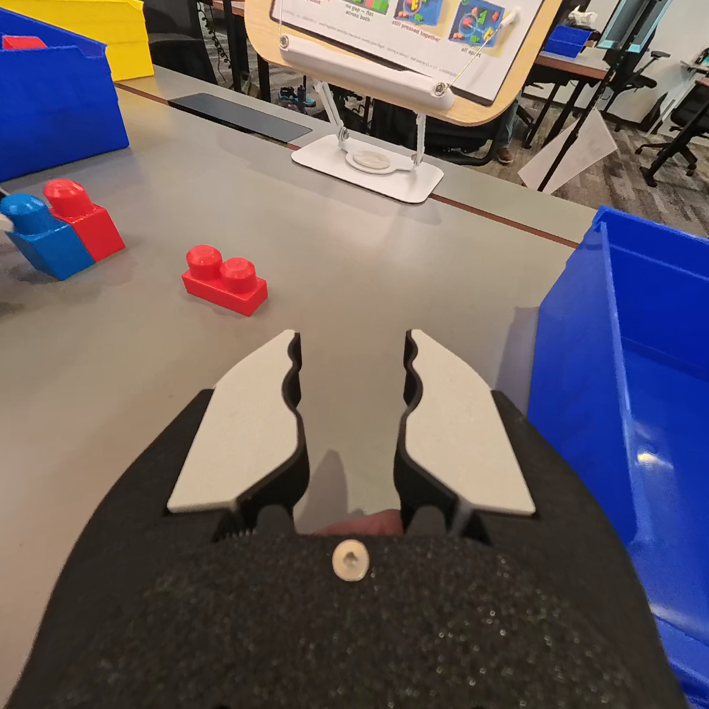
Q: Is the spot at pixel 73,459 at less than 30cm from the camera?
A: Yes.
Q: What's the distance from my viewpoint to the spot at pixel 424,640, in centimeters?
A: About 4.1cm.
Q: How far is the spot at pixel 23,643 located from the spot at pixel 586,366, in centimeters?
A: About 29.8cm.
